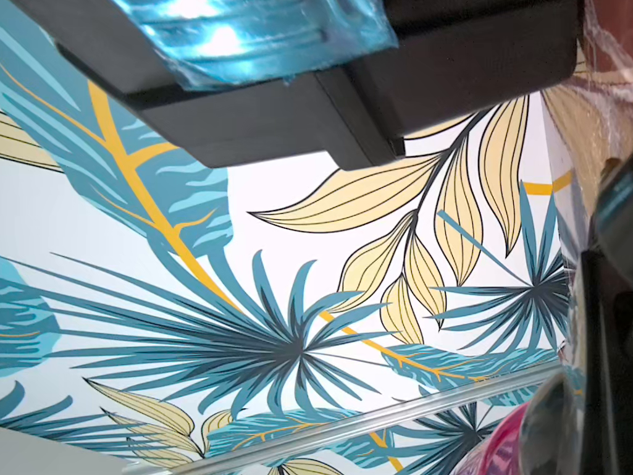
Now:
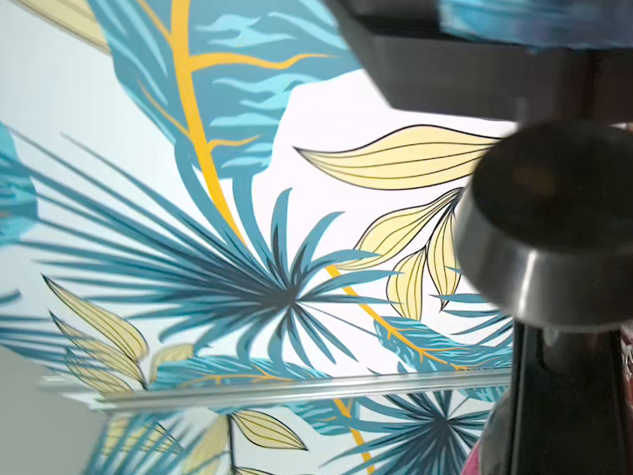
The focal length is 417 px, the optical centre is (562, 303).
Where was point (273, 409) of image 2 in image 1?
[317, 453]
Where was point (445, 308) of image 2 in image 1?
[443, 326]
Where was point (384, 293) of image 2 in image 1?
[381, 326]
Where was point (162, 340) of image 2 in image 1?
[202, 411]
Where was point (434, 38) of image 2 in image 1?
[191, 97]
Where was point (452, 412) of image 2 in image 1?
[480, 422]
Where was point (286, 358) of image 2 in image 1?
[315, 404]
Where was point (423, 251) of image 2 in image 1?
[402, 278]
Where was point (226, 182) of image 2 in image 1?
[203, 259]
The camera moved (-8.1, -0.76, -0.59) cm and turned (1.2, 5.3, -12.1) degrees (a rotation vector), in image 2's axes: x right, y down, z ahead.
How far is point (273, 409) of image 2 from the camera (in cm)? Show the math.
Match in image 1: (317, 453)
Lens distortion: small, but non-square pixels can throw off triangulation
Depth by eye ~ 87.6 cm
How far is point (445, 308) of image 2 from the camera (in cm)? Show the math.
Match in image 1: (443, 326)
Lens distortion: small
Without the rotation = (443, 326) rotated by (-1.2, -5.3, 12.1) degrees = (397, 305)
Shift in x = 397 - 445 = -48 px
Pixels from centre = 397 - 562 = -165 px
Depth = (focal length * move right - pixels from centre * move ahead) / shift = (417 * (-8.1) - (-165) * (-0.59)) / (-48) = (-3377.7 - 97.35) / (-48) = -3475.05 / (-48) = 72.4 cm
